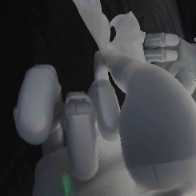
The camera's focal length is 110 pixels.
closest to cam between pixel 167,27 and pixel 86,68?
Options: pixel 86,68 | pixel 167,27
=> pixel 86,68
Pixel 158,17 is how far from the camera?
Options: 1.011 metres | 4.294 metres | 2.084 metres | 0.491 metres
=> 1.011 metres
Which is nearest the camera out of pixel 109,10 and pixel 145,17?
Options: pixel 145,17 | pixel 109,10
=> pixel 109,10
